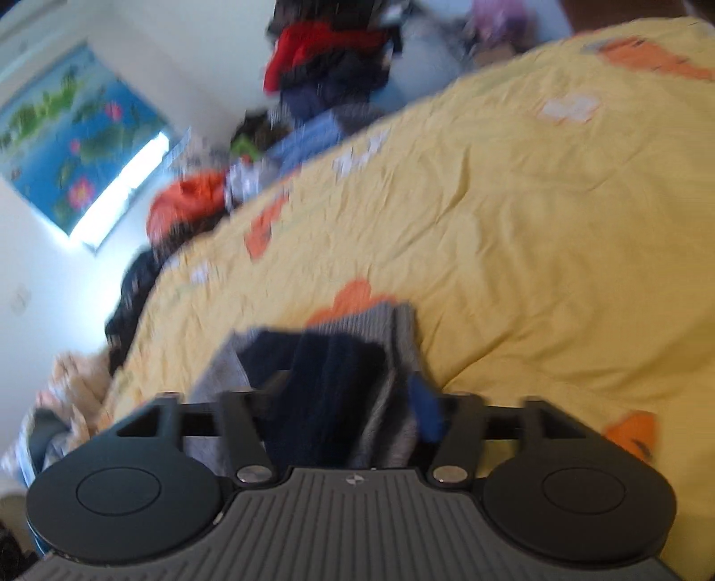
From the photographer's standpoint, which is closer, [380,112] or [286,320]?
[286,320]

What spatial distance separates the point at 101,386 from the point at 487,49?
2.10m

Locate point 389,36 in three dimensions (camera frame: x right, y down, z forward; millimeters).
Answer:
(182, -1313, 1277)

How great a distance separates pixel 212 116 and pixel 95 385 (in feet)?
8.27

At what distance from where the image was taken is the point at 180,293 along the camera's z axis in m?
0.62

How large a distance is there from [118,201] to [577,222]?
99.97 inches

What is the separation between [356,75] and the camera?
4.162 feet

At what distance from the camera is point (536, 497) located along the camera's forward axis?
47mm

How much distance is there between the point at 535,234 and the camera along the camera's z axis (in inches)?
7.08

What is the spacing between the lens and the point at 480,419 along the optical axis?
0.249 ft

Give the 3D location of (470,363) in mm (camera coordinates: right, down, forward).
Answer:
(61, 34, 164)

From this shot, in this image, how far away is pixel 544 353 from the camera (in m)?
0.14

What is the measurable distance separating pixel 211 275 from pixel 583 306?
1.793ft

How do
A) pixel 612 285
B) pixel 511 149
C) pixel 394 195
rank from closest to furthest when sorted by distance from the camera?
pixel 612 285, pixel 511 149, pixel 394 195

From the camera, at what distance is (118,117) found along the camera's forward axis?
1.77m

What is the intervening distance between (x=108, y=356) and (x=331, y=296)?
2.797ft

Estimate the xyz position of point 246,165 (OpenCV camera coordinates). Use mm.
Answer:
(-287, -360, 814)

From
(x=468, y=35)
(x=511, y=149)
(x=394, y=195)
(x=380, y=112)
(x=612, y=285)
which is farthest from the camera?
(x=468, y=35)

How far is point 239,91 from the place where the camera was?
7.512ft

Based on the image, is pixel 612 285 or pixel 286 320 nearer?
pixel 612 285

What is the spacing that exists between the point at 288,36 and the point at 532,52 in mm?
1321

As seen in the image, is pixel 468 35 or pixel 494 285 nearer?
pixel 494 285

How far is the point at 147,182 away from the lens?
200.0cm
